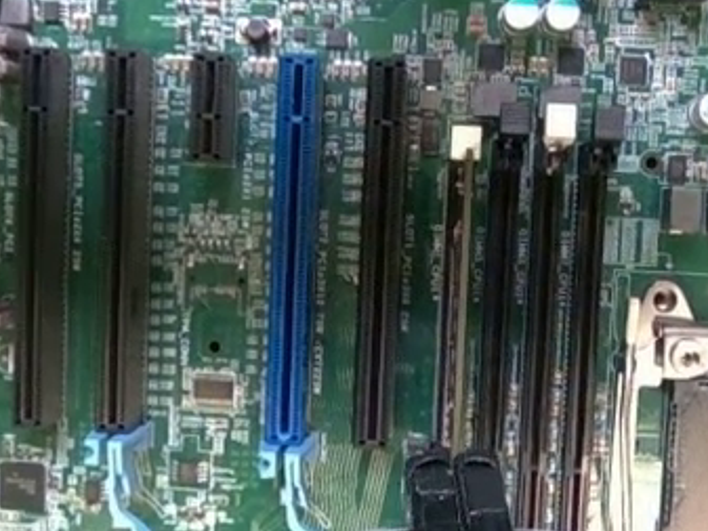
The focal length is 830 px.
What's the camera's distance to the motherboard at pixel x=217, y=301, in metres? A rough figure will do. 0.20 metres
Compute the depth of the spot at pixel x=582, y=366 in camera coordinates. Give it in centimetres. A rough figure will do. 19 centimetres
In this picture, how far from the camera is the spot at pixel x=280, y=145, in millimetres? 190 millimetres
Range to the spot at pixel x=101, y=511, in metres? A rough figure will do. 0.21 metres
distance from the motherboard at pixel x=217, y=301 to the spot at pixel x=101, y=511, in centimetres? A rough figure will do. 6 centimetres
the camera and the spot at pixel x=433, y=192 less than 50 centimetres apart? Yes
